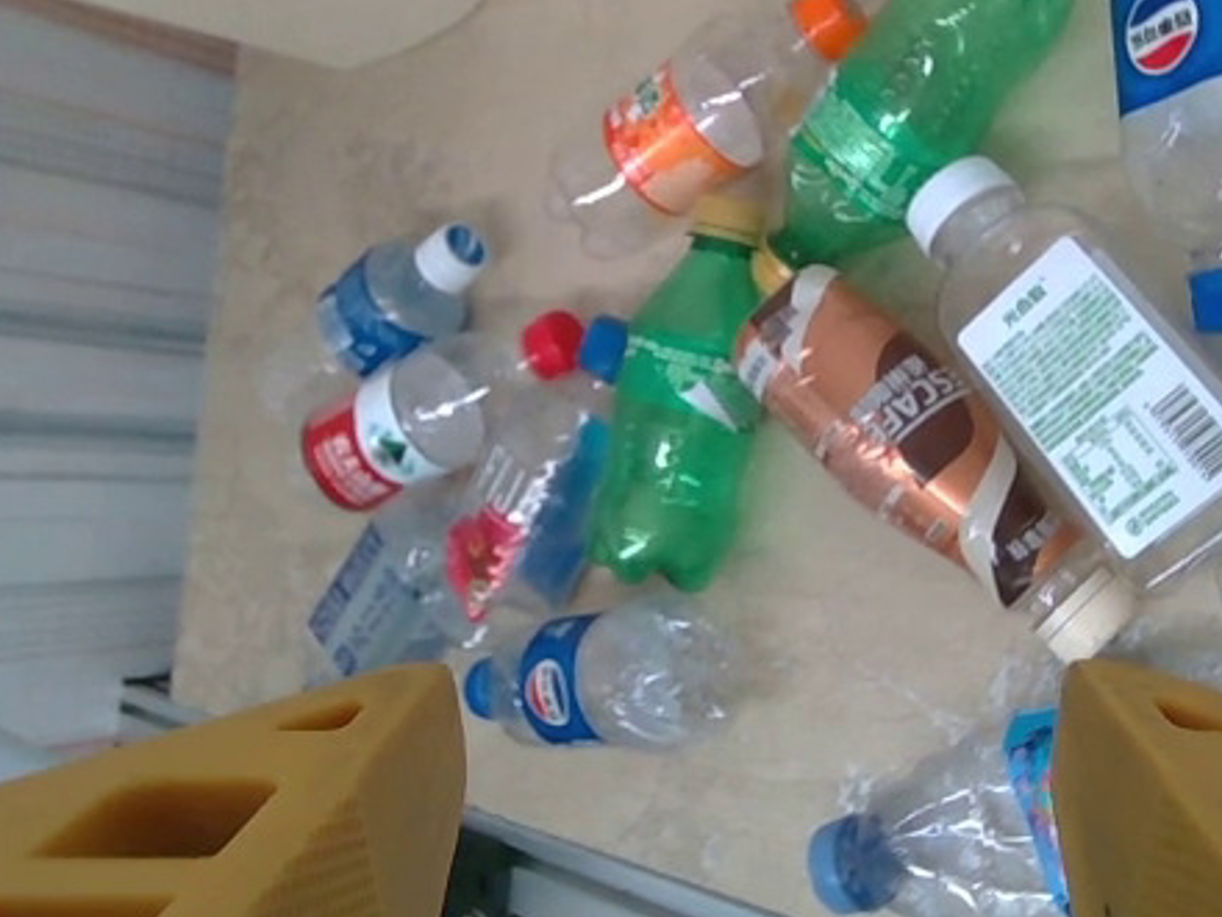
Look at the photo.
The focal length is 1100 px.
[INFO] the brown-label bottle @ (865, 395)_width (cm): 5.4
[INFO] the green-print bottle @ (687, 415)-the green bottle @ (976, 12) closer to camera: green bottle
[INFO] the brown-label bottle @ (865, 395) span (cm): 13.4
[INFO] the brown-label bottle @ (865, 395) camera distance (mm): 377
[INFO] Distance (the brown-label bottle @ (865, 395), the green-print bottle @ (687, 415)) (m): 0.085
